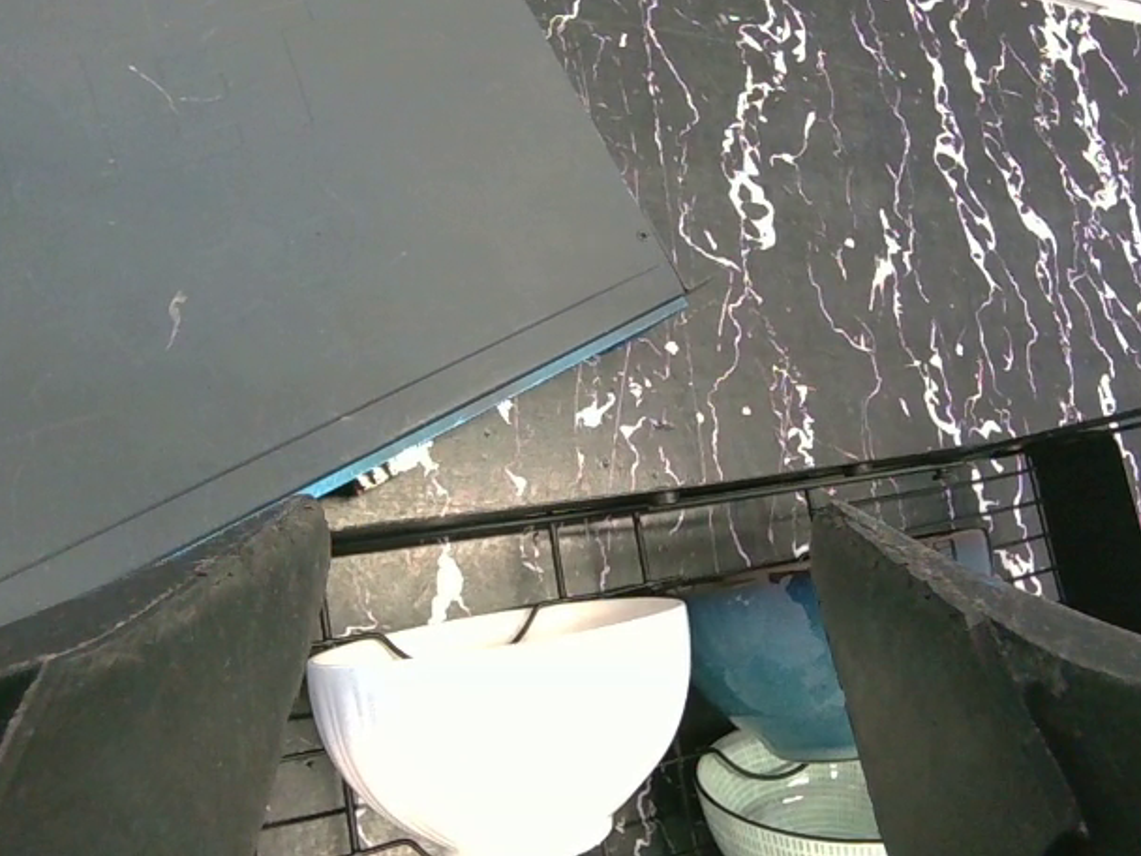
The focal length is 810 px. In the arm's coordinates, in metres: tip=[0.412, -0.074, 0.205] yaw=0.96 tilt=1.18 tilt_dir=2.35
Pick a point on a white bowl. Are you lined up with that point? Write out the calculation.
White bowl: pixel (498, 738)
Spot straight below the gripper: (385, 577)
Error right in the image ≈ 0.014 m
Error up in the image ≈ -0.049 m
Image right, in the arm's axes = (cos(yaw), sin(yaw)) = (cos(0.96), sin(0.96)) = (0.574, 0.819)
Image up, in the arm's axes = (-sin(yaw), cos(yaw)) = (-0.819, 0.574)
Move = error right × image right + error up × image up = 0.014 × (0.574, 0.819) + (-0.049) × (-0.819, 0.574) = (0.048, -0.017) m
New position = tip + move = (0.412, -0.074) + (0.048, -0.017) = (0.460, -0.091) m
Distance to move = √(0.048² + (-0.017)²) = 0.051 m
Lined up (within 0.02 m)? 0.051 ≥ 0.02, so no
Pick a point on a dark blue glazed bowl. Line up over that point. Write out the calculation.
Dark blue glazed bowl: pixel (762, 672)
Spot straight below the gripper: (385, 577)
Error right in the image ≈ 0.105 m
Error up in the image ≈ -0.034 m
Image right, in the arm's axes = (cos(yaw), sin(yaw)) = (cos(0.96), sin(0.96)) = (0.574, 0.819)
Image up, in the arm's axes = (-sin(yaw), cos(yaw)) = (-0.819, 0.574)
Move = error right × image right + error up × image up = 0.105 × (0.574, 0.819) + (-0.034) × (-0.819, 0.574) = (0.088, 0.066) m
New position = tip + move = (0.412, -0.074) + (0.088, 0.066) = (0.500, -0.008) m
Distance to move = √(0.088² + 0.066²) = 0.110 m
Lined up already (within 0.02 m)? 0.110 ≥ 0.02, so no
